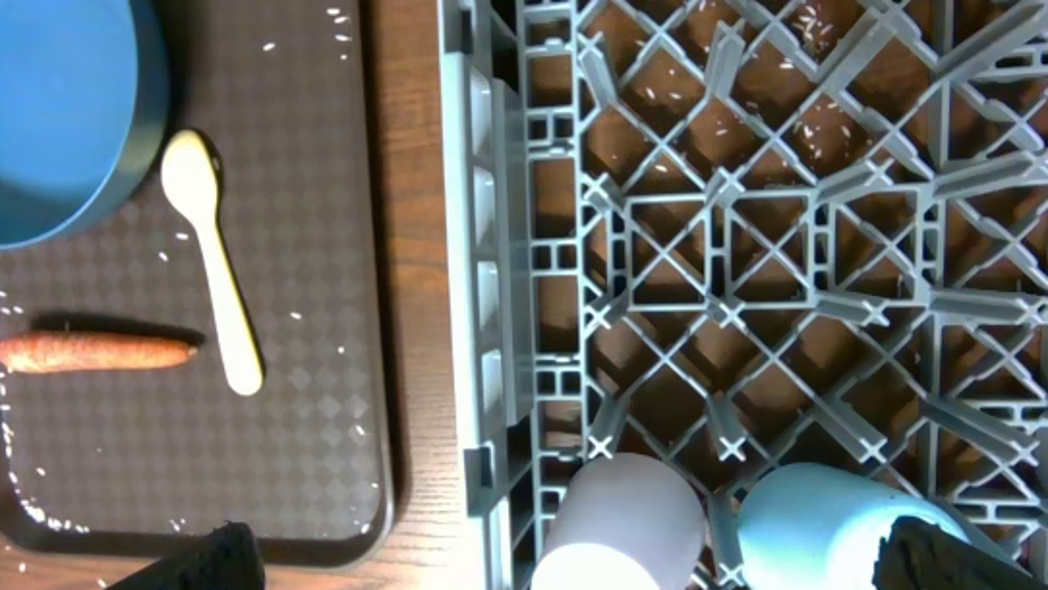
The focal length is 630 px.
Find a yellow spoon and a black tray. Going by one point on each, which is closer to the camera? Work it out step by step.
Yellow spoon: pixel (188, 177), depth: about 36.7 cm
Black tray: pixel (149, 457), depth: about 40.5 cm
Compare the depths: 36.7 < 40.5
Closer to the camera: yellow spoon
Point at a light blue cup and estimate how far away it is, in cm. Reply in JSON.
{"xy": [55, 60], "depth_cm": 37.9}
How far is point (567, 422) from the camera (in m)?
0.351
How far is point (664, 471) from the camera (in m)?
0.320
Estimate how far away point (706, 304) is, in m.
0.320
